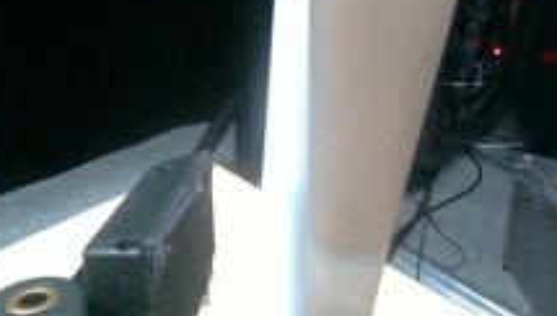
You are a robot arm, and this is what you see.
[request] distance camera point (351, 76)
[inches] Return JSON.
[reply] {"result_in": 2.9}
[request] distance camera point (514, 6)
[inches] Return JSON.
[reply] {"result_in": 70.5}
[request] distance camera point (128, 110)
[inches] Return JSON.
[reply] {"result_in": 64.6}
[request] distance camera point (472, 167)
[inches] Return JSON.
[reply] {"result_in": 71.5}
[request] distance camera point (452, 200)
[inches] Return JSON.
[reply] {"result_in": 64.9}
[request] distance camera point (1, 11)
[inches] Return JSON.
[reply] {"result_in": 51.5}
